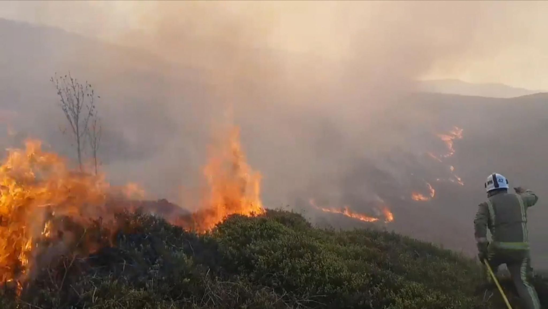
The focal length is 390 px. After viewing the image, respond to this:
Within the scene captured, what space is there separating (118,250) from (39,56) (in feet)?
162

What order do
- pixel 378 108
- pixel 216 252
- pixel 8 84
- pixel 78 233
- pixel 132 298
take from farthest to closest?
pixel 378 108 → pixel 8 84 → pixel 216 252 → pixel 78 233 → pixel 132 298

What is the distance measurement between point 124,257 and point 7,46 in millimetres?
54490

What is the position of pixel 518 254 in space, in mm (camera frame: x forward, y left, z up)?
(6598, -4190, -1710)

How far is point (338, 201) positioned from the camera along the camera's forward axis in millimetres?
27094

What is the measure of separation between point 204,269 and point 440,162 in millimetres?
32656

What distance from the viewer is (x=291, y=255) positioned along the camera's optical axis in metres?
7.57

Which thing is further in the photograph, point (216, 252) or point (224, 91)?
point (224, 91)

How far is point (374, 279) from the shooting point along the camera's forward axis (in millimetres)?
7262

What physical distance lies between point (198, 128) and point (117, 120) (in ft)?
27.9

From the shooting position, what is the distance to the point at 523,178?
29.9 m

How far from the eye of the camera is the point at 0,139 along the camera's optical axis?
24.5 meters

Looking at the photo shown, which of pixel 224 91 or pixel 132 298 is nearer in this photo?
pixel 132 298

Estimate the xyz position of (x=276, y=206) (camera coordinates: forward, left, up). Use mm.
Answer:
(24969, -147, -3352)

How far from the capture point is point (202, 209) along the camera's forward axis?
13.8m

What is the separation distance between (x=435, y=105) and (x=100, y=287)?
5211 cm

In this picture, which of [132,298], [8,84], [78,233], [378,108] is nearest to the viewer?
[132,298]

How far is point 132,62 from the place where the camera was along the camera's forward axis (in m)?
51.2

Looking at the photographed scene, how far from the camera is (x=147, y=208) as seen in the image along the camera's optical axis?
537 inches

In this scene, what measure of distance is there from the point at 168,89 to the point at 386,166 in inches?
1100

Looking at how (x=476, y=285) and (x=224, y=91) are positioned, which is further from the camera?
(x=224, y=91)

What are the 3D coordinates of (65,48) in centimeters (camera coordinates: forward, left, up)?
(5138, 2775, 1410)

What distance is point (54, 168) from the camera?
323 inches
